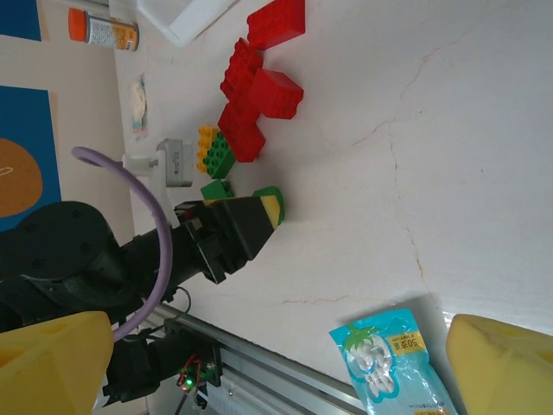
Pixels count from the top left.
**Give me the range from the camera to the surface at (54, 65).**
29.4 inches

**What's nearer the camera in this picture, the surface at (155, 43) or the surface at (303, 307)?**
the surface at (303, 307)

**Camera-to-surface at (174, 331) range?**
24.3 inches

